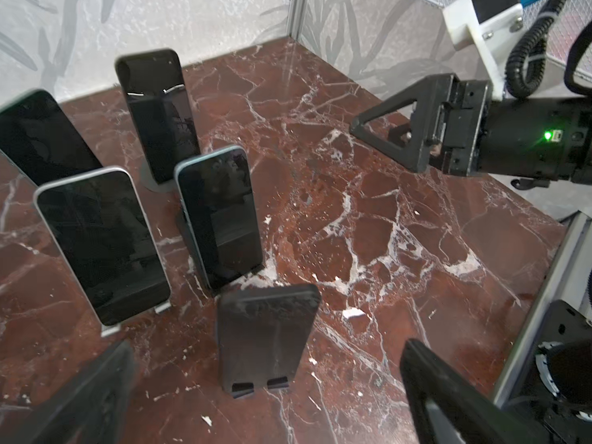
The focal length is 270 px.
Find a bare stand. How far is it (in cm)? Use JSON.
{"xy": [265, 320], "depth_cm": 19.0}
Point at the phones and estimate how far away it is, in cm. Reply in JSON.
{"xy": [102, 245], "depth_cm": 24.4}
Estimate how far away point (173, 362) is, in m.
0.28
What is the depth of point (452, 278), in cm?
37.6
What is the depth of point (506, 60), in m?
0.21
